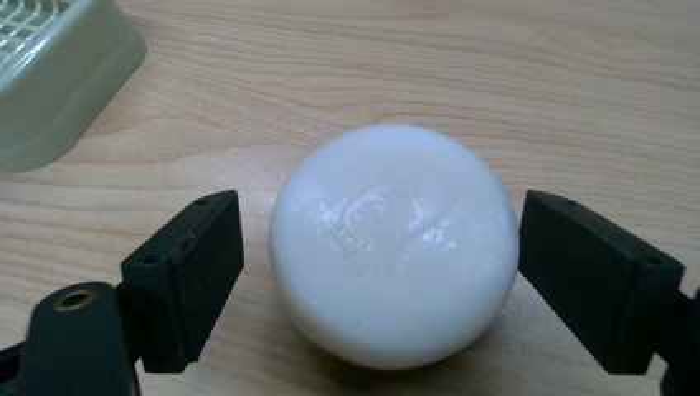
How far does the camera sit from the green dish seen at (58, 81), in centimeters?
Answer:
13.6 centimeters
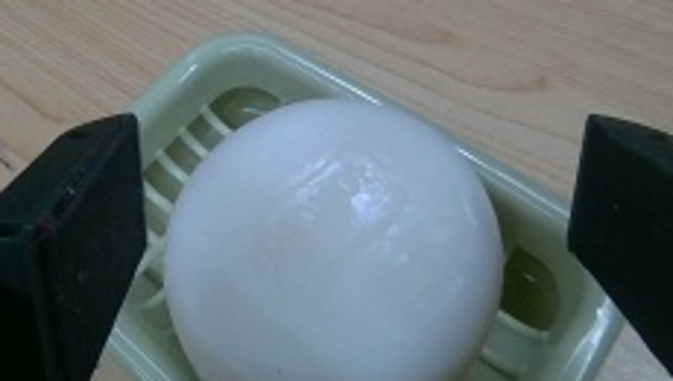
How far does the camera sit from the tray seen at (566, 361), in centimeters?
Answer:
12.5 centimeters
